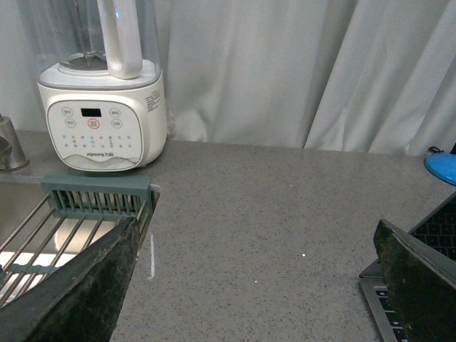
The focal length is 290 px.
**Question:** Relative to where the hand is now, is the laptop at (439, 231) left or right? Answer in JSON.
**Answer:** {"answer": "right"}

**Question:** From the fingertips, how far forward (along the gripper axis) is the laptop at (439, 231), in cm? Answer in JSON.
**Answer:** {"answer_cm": 12.3}

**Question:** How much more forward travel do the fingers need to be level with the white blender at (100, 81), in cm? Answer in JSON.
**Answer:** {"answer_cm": 39.2}

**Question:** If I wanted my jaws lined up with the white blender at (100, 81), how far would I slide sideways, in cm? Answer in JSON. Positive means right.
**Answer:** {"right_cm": -21.5}

